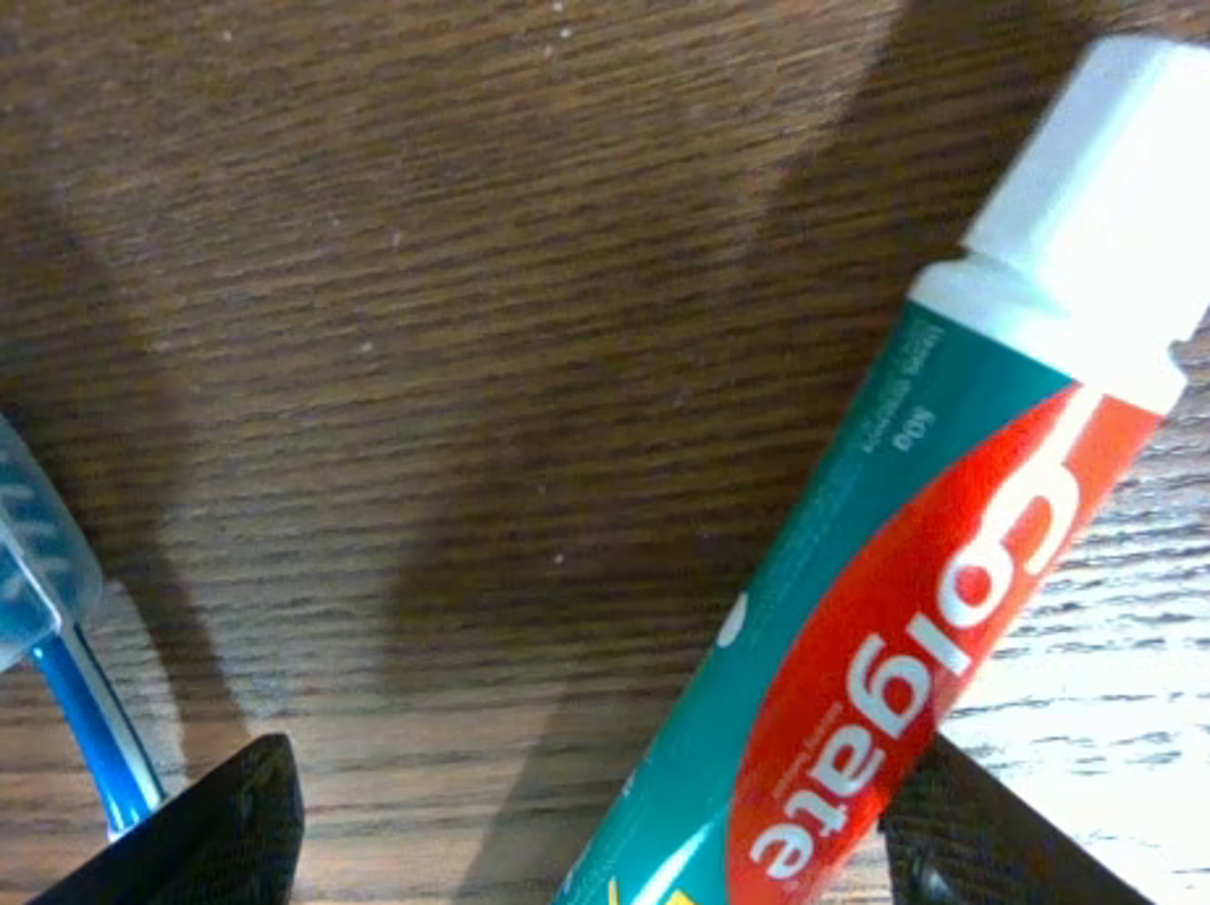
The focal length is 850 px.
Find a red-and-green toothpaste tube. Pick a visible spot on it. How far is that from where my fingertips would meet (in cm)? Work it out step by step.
Where the fingertips would meet: at (557, 782), depth ≈ 9.5 cm
Red-and-green toothpaste tube: at (1024, 381), depth ≈ 6.5 cm
Forward = object depth - fingertip depth = 6.5 - 9.5 = -3.0 cm
Right of the fingertips ≈ 3.6 cm
Down from the fingertips ≈ -4.2 cm
Total distance = √(forward² + right² + down²) = √((-3.0)² + 3.6² + (-4.2)²) = 6.3 cm
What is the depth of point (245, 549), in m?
0.102
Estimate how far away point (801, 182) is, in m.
0.081
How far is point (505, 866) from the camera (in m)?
0.110
